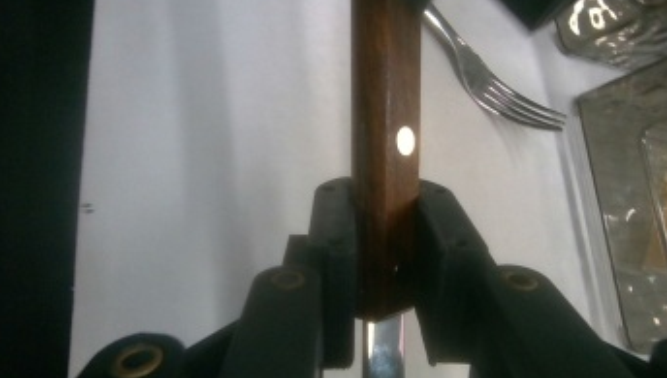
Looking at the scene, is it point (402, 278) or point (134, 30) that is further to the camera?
point (134, 30)

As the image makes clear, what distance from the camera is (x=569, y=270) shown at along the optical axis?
8.45 inches

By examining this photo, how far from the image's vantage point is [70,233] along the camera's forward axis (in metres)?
0.115

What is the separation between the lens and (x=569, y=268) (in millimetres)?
215

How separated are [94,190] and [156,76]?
4.1cm

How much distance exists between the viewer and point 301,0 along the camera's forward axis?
16.9cm

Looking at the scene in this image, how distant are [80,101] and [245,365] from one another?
10.8 cm

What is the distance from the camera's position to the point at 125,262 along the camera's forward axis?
119 mm

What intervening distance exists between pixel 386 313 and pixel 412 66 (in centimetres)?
4.8

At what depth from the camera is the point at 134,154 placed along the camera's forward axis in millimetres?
126

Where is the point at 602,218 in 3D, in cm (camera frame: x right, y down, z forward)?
(15.2, 1.6, 23.4)

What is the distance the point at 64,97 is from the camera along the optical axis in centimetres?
12.2

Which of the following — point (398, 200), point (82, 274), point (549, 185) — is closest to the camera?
point (398, 200)

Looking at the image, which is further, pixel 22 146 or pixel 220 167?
pixel 220 167

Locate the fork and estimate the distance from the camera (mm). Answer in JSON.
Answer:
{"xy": [483, 72], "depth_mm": 215}

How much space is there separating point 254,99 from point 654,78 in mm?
206

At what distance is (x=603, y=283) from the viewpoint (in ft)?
0.744

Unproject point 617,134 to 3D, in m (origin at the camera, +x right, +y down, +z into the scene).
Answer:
(0.157, -0.030, 0.228)
